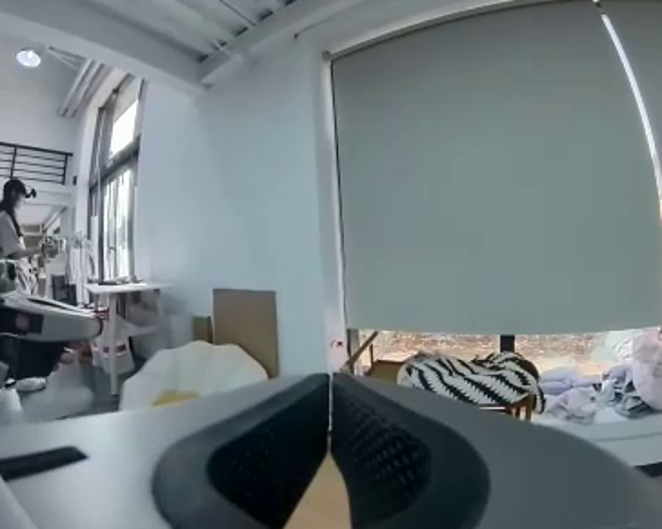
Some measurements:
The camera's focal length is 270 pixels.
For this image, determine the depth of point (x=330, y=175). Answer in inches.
The camera is separated from point (x=330, y=175) by 62.6 inches.

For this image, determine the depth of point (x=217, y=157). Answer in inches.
The camera is separated from point (x=217, y=157) by 75.5 inches.

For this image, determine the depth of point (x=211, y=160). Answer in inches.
The camera is separated from point (x=211, y=160) by 76.8 inches.

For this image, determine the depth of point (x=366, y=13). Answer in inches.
The camera is separated from point (x=366, y=13) by 49.3 inches.

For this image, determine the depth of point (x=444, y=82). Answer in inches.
The camera is separated from point (x=444, y=82) by 49.9 inches.

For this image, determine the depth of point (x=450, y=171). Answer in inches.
The camera is separated from point (x=450, y=171) by 51.6 inches.

